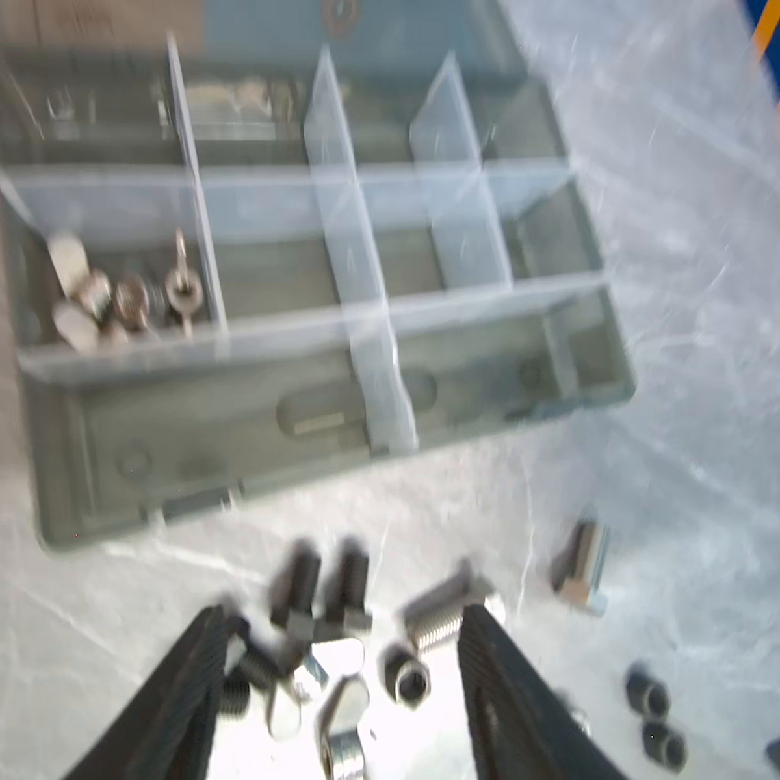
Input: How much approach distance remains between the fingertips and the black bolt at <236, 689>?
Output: 5.8 cm.
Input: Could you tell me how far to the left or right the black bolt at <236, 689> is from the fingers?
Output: 4.7 cm to the left.
